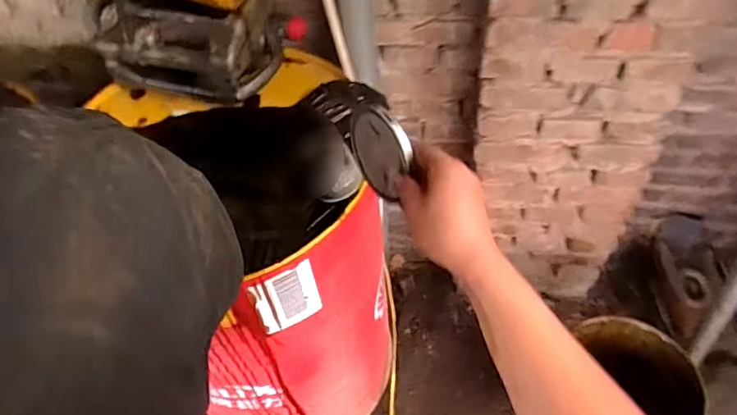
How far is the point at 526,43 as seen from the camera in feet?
3.102

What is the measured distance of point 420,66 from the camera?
1.162 metres

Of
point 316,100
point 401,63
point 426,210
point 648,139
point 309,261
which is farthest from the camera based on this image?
point 401,63

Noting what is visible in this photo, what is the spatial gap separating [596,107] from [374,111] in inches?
27.98

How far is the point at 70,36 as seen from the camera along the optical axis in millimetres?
1175

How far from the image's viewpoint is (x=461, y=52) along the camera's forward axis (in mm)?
1118

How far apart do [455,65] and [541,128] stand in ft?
0.730

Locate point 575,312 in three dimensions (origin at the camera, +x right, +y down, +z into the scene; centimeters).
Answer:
(58.7, 29.6, 154.6)

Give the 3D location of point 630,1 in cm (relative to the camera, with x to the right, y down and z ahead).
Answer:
(42.0, -33.1, 87.6)

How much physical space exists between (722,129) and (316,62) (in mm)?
864

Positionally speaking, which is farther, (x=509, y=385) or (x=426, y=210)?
(x=426, y=210)

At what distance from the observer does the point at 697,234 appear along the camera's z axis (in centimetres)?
136.9

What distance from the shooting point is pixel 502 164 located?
114.9cm

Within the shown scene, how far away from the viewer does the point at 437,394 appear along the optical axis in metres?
1.471

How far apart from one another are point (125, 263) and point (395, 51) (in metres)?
0.993

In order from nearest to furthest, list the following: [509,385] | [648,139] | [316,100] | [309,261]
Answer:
[509,385], [309,261], [316,100], [648,139]

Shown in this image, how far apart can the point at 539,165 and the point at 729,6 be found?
41.8cm

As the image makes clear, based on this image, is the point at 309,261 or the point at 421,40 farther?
the point at 421,40

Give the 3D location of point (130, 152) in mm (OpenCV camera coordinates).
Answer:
(-111, -26, 255)

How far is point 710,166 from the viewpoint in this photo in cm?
123.5

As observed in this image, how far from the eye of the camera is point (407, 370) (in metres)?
1.520

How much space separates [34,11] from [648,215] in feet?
4.985
